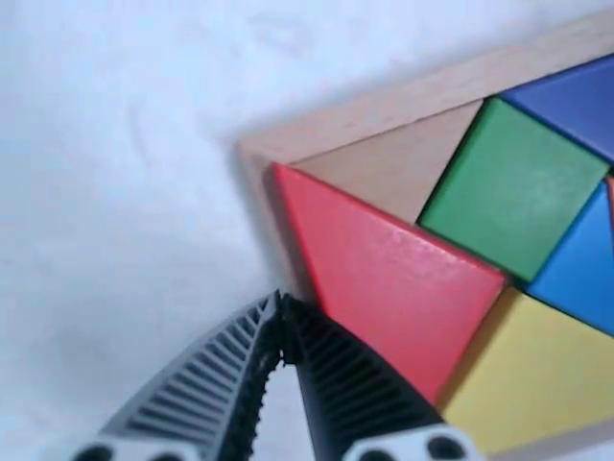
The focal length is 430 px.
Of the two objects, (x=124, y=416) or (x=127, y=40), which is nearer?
(x=124, y=416)

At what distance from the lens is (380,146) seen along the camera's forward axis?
0.11 meters

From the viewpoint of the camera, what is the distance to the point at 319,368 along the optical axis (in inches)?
3.88

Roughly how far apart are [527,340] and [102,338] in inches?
4.74

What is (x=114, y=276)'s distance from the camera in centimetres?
11.9

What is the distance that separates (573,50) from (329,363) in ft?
0.30

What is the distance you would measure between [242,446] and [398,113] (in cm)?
8.1

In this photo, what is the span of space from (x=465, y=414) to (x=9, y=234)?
0.14 m

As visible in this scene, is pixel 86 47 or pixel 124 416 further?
pixel 86 47

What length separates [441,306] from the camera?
0.401 ft

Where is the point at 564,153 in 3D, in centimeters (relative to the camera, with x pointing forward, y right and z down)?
(10.9, 6.4, -1.9)

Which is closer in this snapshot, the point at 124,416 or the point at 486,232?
the point at 124,416

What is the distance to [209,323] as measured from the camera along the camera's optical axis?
124mm

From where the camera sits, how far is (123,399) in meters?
0.13

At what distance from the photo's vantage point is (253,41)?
0.11 m

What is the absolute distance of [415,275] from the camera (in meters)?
0.12

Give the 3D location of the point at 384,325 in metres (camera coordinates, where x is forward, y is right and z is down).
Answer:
(0.122, 0.022, 0.027)

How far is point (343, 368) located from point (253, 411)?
2.2 cm

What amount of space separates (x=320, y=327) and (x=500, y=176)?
6.0 cm

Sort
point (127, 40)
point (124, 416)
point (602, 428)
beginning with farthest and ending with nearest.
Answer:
point (602, 428)
point (127, 40)
point (124, 416)

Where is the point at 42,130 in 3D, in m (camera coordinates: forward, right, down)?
(0.109, -0.066, -0.025)

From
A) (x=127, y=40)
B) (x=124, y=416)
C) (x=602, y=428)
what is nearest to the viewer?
(x=124, y=416)

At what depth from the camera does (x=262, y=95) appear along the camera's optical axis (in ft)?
0.36
